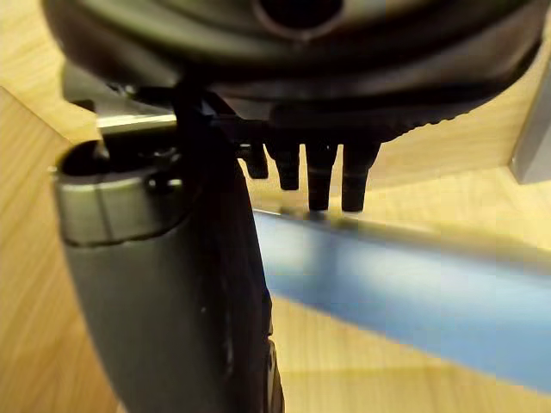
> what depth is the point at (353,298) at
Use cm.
11.2
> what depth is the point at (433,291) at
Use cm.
10.1
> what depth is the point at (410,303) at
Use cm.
10.4
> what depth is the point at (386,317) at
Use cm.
10.7
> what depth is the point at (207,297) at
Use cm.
4.9
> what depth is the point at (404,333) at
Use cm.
10.4
